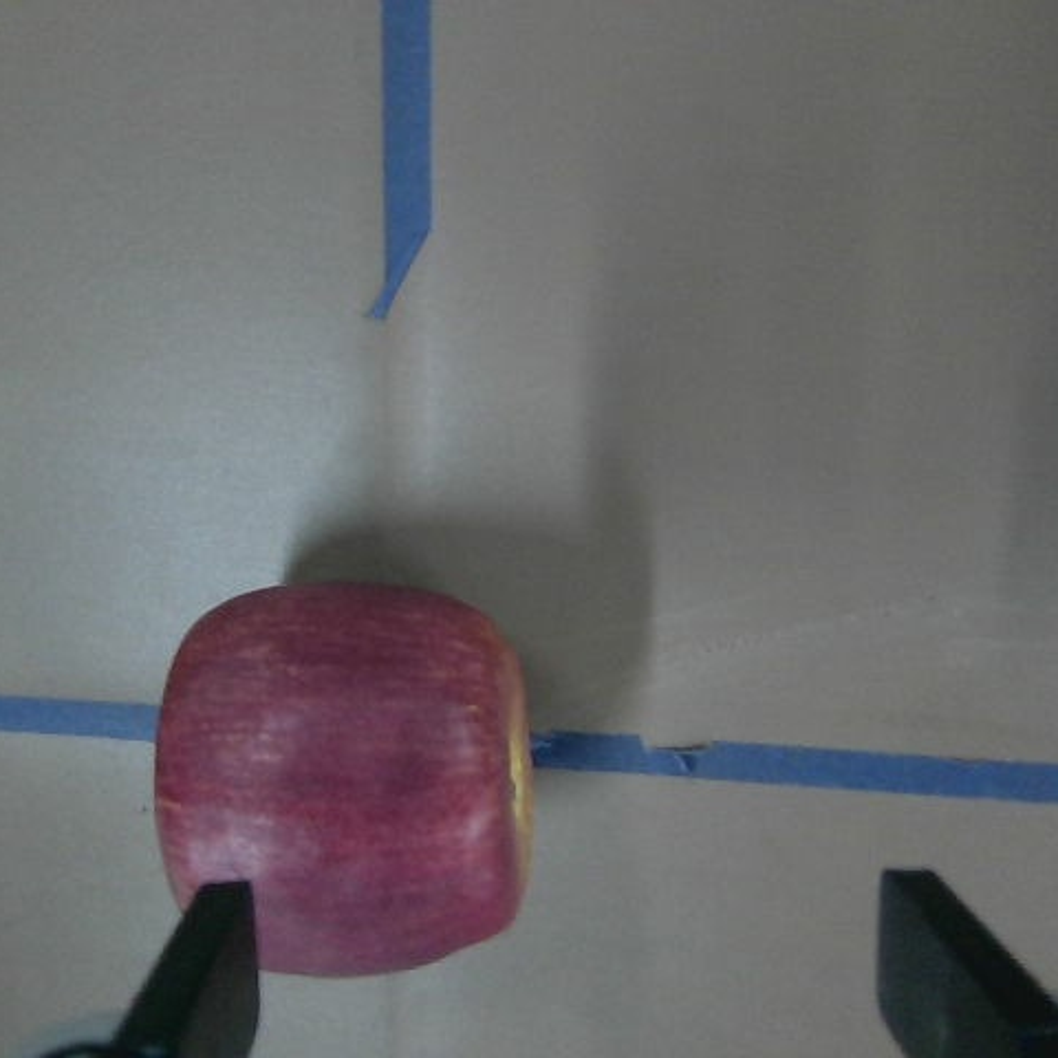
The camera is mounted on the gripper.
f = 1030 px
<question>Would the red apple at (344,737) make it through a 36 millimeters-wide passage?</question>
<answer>No</answer>
